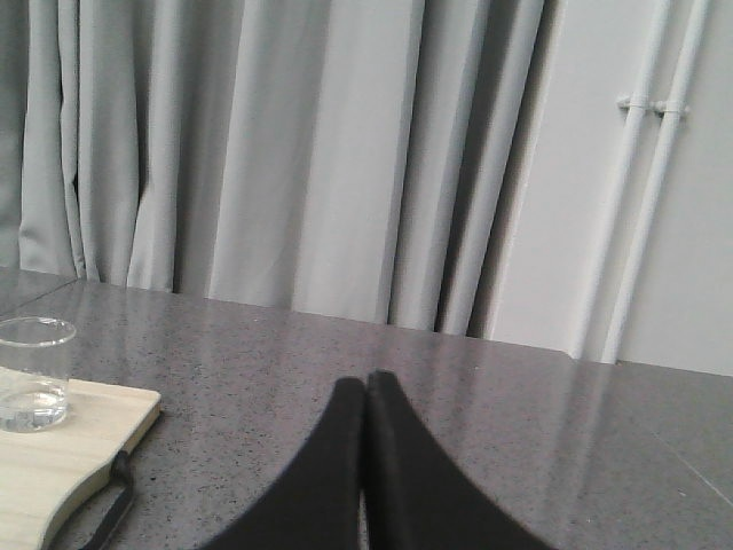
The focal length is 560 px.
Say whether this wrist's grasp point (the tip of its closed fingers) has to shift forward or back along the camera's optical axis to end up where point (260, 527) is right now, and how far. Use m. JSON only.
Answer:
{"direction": "back", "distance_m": 0.052}

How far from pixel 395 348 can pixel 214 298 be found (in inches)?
10.29

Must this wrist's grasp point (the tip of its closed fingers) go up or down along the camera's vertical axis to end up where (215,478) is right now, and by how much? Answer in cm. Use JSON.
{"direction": "down", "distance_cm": 11.0}

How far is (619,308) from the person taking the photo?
78.3 centimetres

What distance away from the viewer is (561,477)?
0.452m

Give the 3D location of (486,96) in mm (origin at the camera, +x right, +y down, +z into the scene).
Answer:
(155, -222, 755)

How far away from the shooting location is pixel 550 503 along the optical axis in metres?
0.413

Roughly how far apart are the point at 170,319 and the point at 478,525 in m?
0.643

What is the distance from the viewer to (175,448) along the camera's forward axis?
398 millimetres

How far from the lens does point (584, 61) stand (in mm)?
733

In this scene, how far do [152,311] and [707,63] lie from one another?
76.7 cm

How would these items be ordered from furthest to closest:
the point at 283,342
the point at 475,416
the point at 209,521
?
the point at 283,342
the point at 475,416
the point at 209,521

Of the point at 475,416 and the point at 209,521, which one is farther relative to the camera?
the point at 475,416

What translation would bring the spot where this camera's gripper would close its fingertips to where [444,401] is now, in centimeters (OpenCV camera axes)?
(7.3, 10.7, 44.5)

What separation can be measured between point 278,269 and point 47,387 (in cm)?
42.9

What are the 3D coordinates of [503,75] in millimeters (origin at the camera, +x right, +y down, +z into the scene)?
(174, -246, 739)

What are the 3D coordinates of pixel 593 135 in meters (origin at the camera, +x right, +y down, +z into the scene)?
(0.297, -0.169, 0.752)

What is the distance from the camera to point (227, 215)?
0.740 metres

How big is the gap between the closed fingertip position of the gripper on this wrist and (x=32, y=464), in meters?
0.300

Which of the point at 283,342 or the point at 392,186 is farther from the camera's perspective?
the point at 392,186

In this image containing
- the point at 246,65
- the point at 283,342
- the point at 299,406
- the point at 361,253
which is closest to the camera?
the point at 299,406

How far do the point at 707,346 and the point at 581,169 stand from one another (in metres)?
0.323

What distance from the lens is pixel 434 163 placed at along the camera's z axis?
0.752 m

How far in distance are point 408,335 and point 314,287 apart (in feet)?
0.485

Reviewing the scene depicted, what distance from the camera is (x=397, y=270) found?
78.4 centimetres

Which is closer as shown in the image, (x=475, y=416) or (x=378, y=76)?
(x=475, y=416)

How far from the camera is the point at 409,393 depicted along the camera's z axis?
1.856 feet
